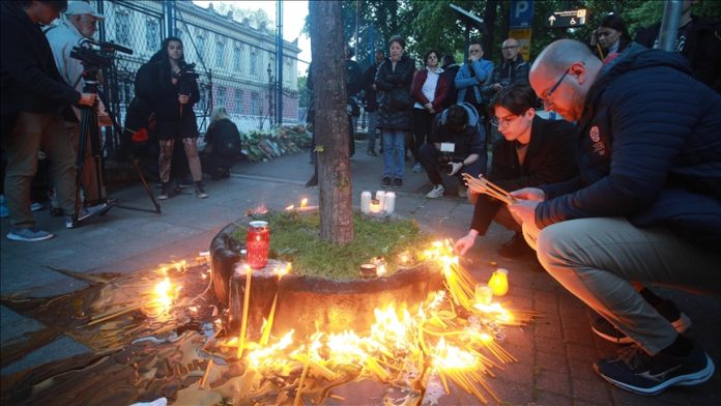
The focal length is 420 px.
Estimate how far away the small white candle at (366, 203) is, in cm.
384.6
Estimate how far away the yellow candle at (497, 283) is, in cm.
317.2
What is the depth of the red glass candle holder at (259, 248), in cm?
254.1
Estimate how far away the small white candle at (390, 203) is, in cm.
387.9
